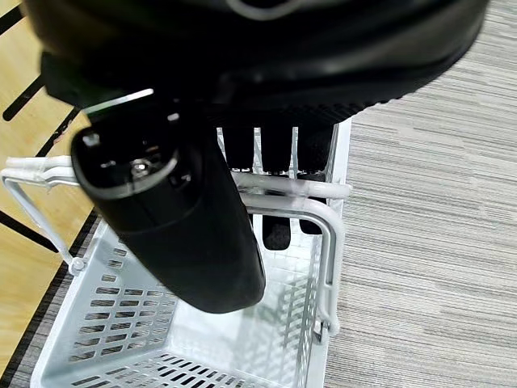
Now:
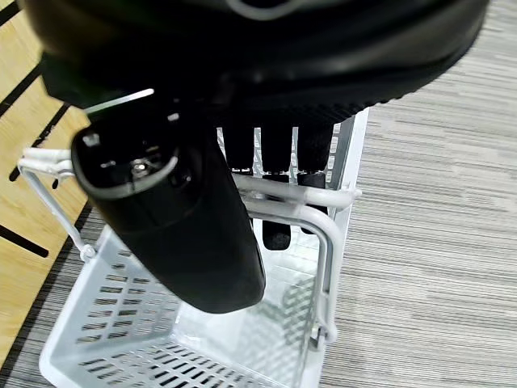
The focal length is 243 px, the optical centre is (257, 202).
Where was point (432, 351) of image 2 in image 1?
[443, 367]
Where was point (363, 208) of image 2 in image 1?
[376, 216]
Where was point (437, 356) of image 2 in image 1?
[448, 372]
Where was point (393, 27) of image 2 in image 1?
on the gripper
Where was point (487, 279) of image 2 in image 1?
[502, 296]
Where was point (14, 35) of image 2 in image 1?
hidden
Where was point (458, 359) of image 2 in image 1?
[470, 377]
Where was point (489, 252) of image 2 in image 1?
[505, 268]
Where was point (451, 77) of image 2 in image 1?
[471, 85]
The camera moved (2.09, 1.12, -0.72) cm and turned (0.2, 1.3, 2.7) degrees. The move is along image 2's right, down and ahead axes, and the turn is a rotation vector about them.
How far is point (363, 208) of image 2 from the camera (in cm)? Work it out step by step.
Match in image 1: (376, 216)
Lens distortion: small
With the camera's turn undone = (376, 216) rotated by (-0.2, -1.3, -2.7) degrees = (370, 211)
Parallax in x = 370 − 363 = 7 px, too small to triangulate
Depth ≈ 76.6 cm
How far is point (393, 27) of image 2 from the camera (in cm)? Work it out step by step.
Match in image 1: it moves with the camera, so can't triangulate
Depth ≈ 4.2 cm
